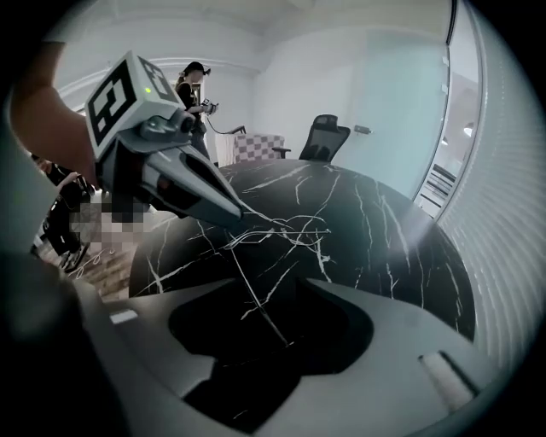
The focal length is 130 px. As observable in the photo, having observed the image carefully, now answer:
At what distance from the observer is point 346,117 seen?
3.964ft

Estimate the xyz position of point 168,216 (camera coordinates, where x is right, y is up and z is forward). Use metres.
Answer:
(-0.197, 0.000, 0.204)

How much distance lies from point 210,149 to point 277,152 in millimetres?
1993

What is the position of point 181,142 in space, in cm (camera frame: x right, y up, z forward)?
(-10.2, 8.2, 11.4)

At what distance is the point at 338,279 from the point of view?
0.437 feet

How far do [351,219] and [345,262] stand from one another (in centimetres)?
11.1

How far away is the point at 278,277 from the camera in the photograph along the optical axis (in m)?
0.134

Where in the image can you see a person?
[192,93]

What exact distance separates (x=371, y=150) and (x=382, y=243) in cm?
157.2

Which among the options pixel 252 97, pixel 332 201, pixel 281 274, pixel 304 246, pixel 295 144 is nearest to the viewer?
pixel 281 274

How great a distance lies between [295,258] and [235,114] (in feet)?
10.855

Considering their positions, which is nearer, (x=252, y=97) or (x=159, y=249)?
(x=159, y=249)

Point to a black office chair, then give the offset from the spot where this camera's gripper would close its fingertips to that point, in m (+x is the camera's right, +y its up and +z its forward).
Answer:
(324, 137), offset (0.579, 0.922, 1.139)

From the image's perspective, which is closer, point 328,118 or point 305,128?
point 328,118

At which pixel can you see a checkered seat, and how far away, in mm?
(255, 146), 1301 mm

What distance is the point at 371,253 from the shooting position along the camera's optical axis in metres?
0.164

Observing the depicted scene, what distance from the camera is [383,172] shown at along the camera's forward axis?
3.794 feet

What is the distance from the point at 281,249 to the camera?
16.7 cm

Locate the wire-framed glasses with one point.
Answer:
(286, 226)

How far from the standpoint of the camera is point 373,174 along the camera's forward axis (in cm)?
125.4

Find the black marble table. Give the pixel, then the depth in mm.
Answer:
(385, 239), 188 mm

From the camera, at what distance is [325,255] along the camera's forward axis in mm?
162
